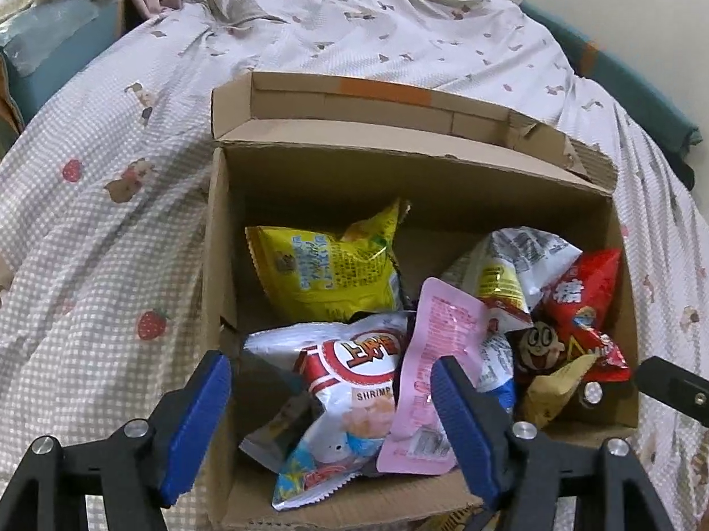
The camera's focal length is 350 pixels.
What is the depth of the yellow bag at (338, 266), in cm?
20.6
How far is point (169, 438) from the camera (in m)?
0.070
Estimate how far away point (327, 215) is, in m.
0.229
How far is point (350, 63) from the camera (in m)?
0.541
